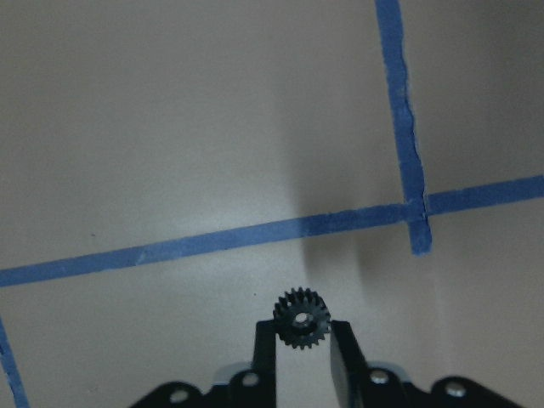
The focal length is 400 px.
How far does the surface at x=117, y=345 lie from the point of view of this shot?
It's roughly 21.9 cm from the lens.
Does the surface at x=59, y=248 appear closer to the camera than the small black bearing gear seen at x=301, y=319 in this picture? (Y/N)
N
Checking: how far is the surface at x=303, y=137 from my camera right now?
18.4 cm, roughly.
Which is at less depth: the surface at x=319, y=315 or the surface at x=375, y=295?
That's the surface at x=319, y=315.
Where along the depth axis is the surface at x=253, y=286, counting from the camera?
It's about 20.1 cm away.
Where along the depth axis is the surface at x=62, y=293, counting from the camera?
Roughly 21.9 cm.
